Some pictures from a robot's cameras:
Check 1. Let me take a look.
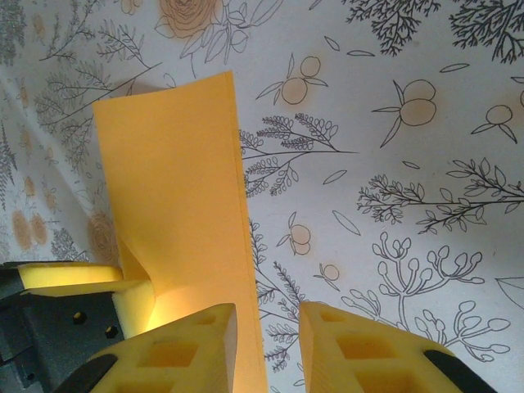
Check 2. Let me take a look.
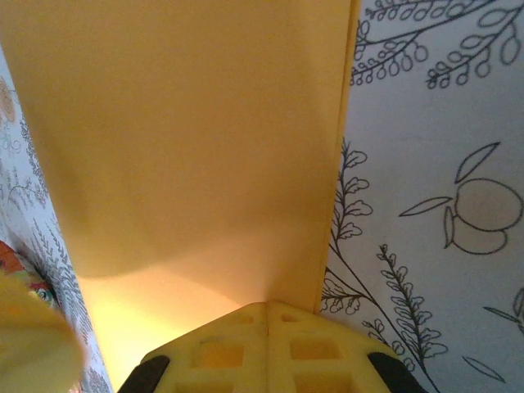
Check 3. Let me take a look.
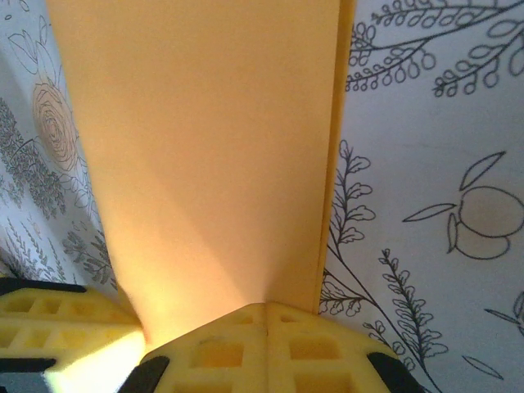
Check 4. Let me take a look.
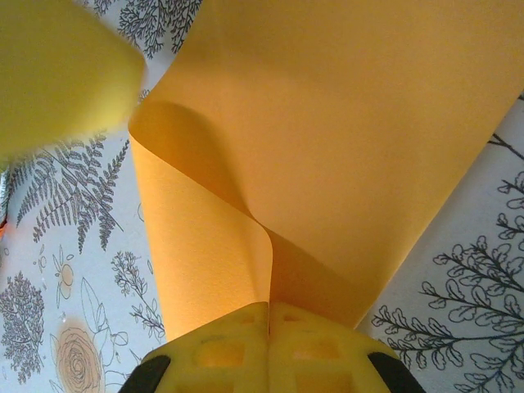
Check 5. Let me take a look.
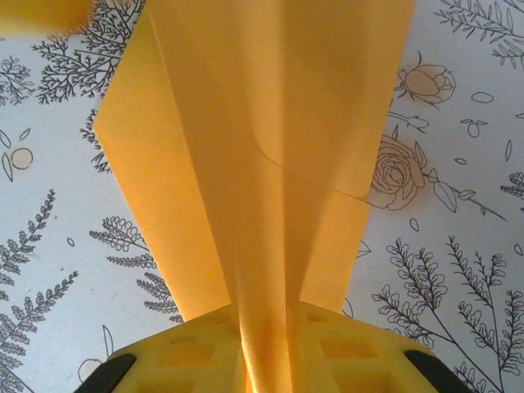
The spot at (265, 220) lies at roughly 10.3 cm from the camera.
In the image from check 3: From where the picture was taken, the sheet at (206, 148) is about 8.7 cm away.
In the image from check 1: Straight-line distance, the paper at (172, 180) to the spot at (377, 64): 11.6 cm.
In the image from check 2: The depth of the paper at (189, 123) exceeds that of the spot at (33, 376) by 3.0 cm.
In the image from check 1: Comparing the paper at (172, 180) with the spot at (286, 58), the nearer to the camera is the spot at (286, 58).
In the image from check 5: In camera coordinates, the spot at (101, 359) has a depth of 9.8 cm.
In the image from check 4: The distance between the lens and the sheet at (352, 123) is 8.2 cm.
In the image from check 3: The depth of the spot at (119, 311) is 15.0 cm.
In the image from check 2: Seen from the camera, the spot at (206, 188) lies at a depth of 9.5 cm.
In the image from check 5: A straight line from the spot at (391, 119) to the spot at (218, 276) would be 8.2 cm long.
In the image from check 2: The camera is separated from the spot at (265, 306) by 8.6 cm.
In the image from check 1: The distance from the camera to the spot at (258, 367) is 16.5 cm.
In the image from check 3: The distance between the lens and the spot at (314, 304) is 8.2 cm.
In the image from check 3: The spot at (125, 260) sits 13.5 cm from the camera.
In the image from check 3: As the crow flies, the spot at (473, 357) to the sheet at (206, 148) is 7.7 cm.
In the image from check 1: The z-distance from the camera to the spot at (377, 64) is 11.1 cm.
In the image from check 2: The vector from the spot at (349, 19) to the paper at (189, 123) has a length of 5.2 cm.
